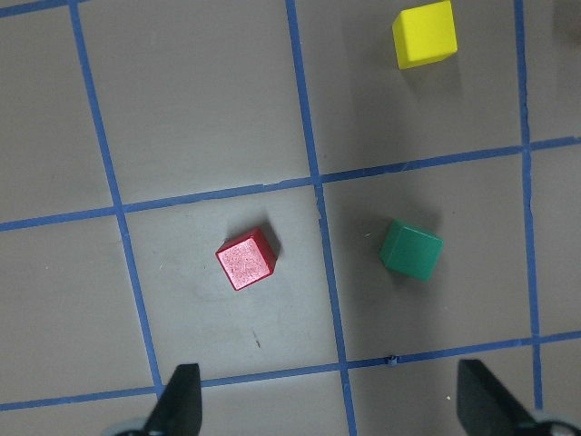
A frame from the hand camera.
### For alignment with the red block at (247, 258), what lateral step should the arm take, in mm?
63 millimeters left

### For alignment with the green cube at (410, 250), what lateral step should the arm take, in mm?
117 millimeters right

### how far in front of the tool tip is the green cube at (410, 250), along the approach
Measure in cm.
About 30.2 centimeters

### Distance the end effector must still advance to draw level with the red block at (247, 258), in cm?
About 30.2 centimeters

